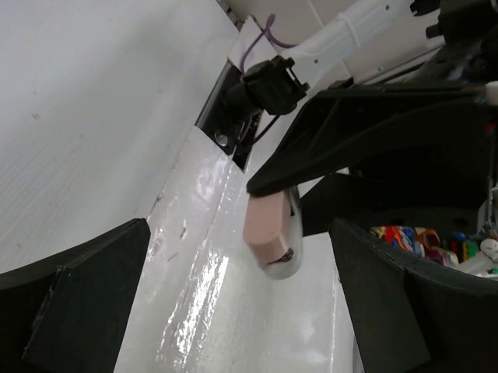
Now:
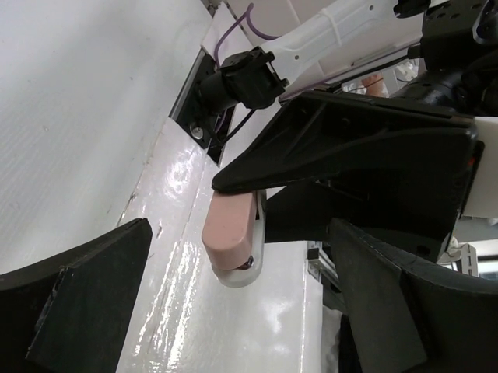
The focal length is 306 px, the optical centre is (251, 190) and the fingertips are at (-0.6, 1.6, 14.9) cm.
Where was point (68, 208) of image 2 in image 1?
[99, 208]
